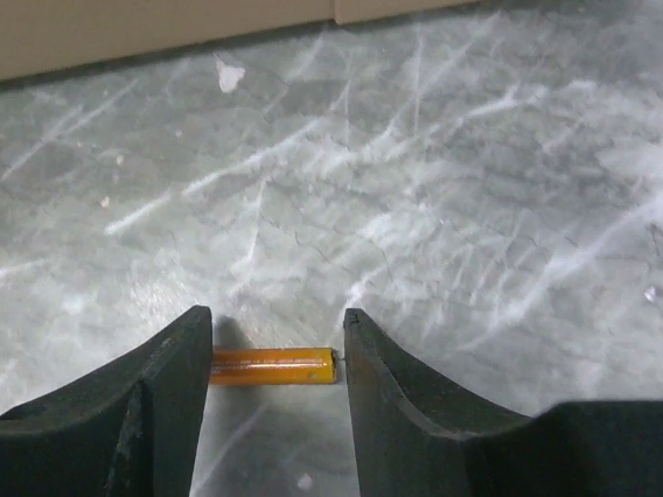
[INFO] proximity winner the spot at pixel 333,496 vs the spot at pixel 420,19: the spot at pixel 333,496
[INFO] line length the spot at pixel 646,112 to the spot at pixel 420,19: 8.0cm
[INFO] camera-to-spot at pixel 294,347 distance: 15.5cm
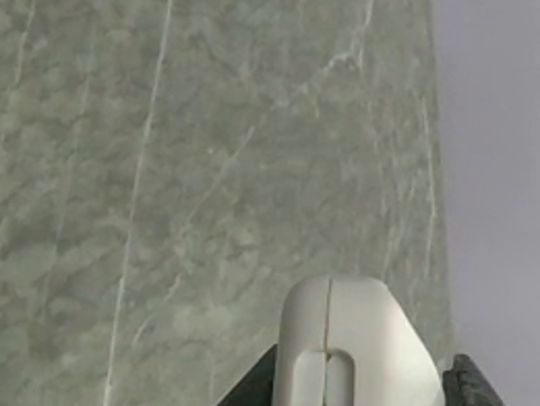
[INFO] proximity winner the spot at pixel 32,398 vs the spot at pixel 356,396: the spot at pixel 356,396
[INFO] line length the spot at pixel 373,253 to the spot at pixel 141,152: 26.8cm
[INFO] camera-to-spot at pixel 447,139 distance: 81.1cm
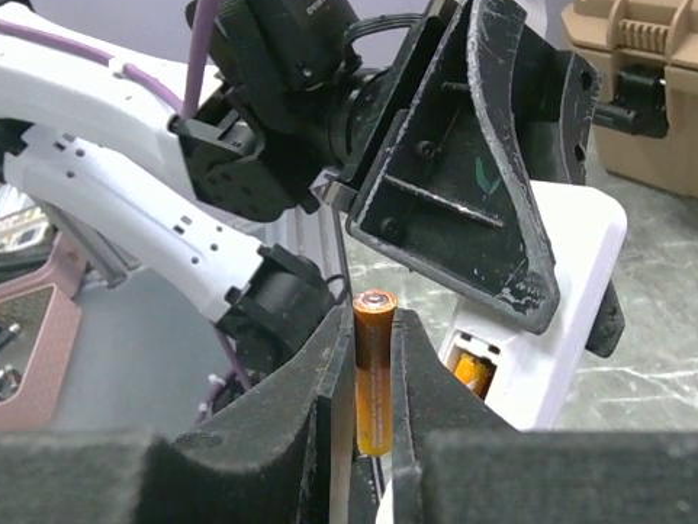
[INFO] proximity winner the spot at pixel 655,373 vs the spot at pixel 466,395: the spot at pixel 466,395
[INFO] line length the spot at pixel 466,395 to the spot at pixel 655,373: 47.4cm
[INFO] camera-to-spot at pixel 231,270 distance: 49.9cm
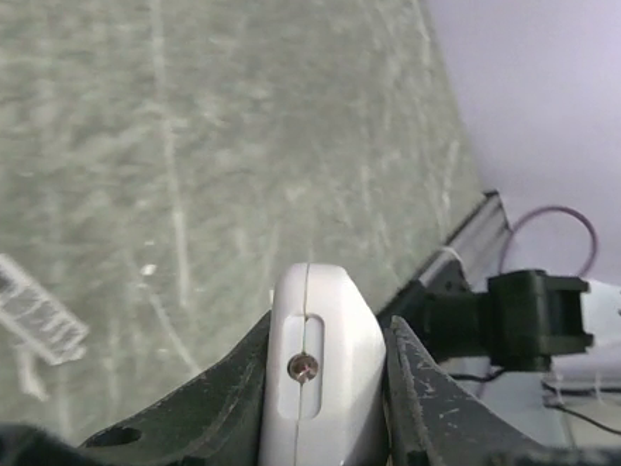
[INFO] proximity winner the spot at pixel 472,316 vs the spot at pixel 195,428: the spot at pixel 195,428
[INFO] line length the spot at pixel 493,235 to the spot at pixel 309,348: 70.8cm
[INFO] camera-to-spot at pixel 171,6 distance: 40.5cm
